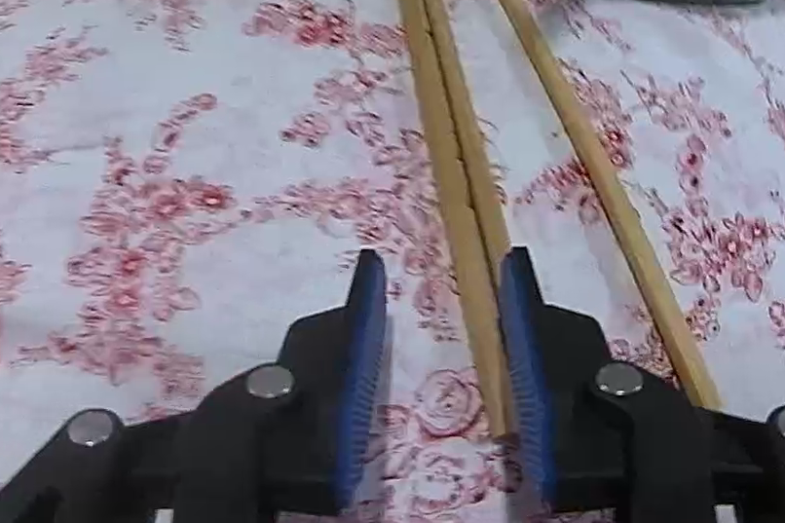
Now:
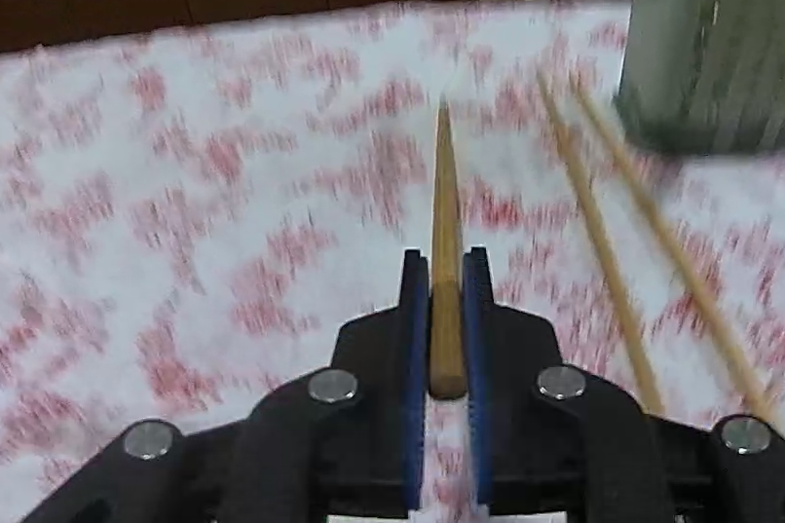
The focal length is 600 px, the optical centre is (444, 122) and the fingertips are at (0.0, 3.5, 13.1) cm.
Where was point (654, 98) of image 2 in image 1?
out of view
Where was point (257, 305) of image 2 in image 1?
out of view
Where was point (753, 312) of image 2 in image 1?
[674, 197]
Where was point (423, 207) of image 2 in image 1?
[224, 16]
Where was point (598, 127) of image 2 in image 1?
out of view
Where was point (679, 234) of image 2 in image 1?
[572, 77]
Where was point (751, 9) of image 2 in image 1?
out of view
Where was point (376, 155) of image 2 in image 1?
out of view
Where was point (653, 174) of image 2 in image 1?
[543, 3]
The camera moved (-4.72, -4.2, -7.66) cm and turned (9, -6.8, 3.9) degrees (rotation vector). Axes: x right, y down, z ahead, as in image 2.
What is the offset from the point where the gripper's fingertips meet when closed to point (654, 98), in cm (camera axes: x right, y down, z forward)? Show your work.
Same point in image 1: out of view, so can't triangulate
Depth: about 30.5 cm
Right of the camera: about 11.1 cm
Down from the camera: about -1.3 cm
From the fingertips = (right, down, depth) - fingertips = (11.1, -1.3, 30.5) - (0.0, 3.5, 13.1) = (11.1, -4.8, 17.4) cm
Between the fingers? no
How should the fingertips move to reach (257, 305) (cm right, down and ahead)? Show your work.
Same point in image 1: out of view, so can't triangulate
Depth: about 24.9 cm
Right of the camera: about -8.3 cm
Down from the camera: about 8.1 cm
From the fingertips = (right, down, depth) - fingertips = (-8.3, 8.1, 24.9) - (0.0, 3.5, 13.1) = (-8.3, 4.6, 11.8) cm
Between the fingers? no
